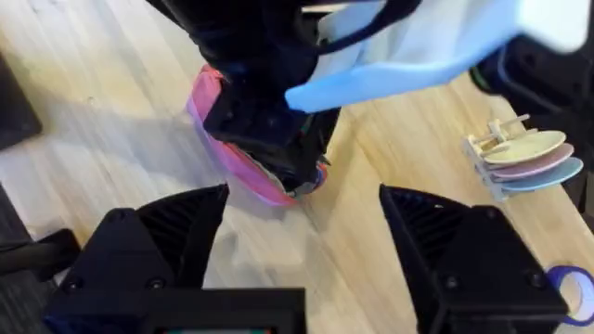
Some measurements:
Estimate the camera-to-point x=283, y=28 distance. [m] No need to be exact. 0.16 meters.
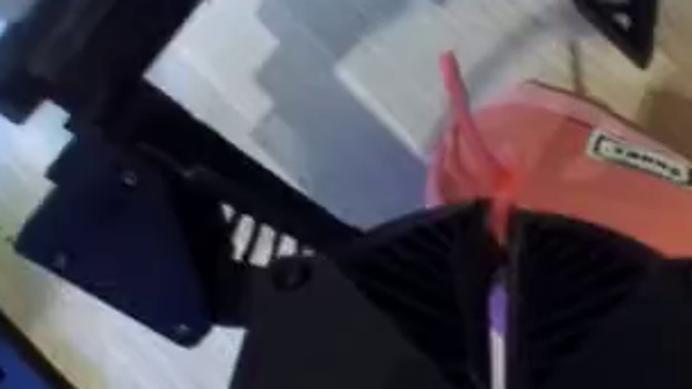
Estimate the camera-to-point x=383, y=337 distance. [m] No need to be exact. 0.15 meters.
